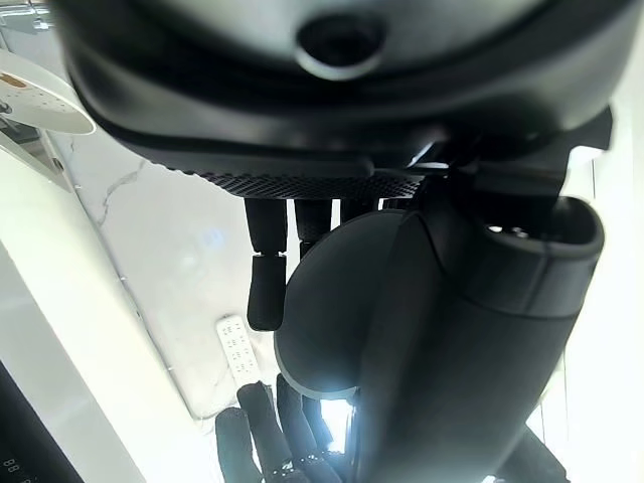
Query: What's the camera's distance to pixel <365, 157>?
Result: around 63 millimeters
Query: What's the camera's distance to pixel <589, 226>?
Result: around 62 millimeters
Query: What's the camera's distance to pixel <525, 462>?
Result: around 125 millimeters
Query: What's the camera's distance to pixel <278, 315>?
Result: around 138 millimeters
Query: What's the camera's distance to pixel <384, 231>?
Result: around 119 millimeters
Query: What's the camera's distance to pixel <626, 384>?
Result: around 859 millimeters
